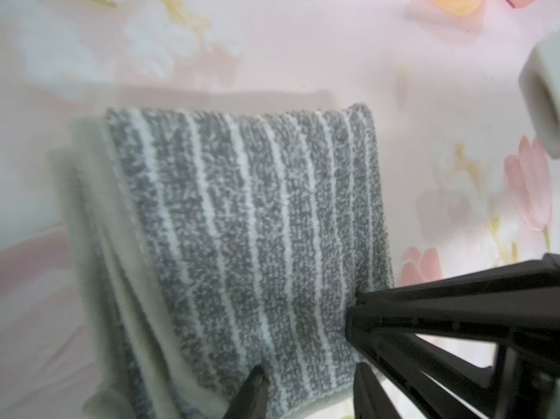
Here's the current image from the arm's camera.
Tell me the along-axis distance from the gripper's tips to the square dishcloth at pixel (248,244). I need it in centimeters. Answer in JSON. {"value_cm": 2.6}
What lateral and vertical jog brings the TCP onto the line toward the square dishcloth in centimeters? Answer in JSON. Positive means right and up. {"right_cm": -2.4, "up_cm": 3.7}
